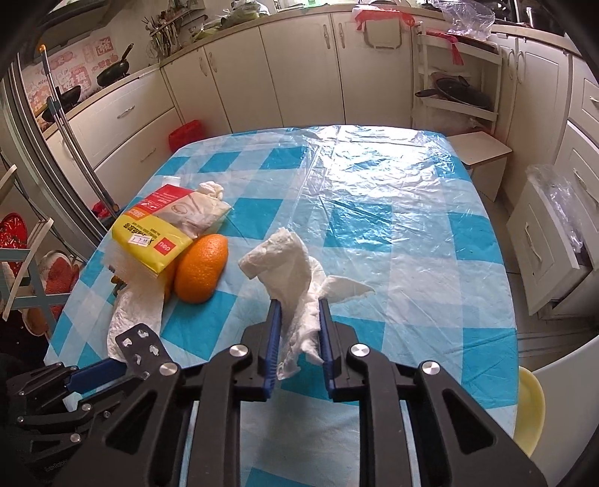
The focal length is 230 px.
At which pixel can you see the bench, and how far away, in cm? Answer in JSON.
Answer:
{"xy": [393, 232], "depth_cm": 18.1}

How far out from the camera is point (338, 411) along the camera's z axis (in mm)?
107

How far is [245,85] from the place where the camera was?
1.039 metres

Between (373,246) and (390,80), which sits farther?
(390,80)

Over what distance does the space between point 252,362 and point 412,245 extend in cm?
14.9

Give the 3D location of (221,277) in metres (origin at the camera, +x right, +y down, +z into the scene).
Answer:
(-0.065, 0.021, 0.186)

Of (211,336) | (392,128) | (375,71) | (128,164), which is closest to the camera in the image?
(211,336)

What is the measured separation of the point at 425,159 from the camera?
0.783 feet

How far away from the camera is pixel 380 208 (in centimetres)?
20.1

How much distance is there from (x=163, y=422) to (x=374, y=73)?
126.6 centimetres

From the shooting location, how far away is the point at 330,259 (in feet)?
0.582

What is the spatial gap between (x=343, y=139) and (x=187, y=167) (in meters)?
0.254

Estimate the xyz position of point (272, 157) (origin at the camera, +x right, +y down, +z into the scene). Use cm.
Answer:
(-3.7, -12.8, 29.5)

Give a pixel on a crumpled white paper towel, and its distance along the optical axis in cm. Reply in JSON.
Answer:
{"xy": [295, 284], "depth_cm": 12.3}

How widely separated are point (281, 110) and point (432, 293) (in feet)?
4.323

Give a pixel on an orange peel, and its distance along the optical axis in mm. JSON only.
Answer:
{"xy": [200, 271], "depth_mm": 172}

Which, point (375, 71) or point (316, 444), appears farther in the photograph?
point (375, 71)

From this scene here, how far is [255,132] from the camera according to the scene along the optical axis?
0.365 meters

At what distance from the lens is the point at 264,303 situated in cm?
16.3

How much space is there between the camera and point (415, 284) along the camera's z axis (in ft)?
0.486
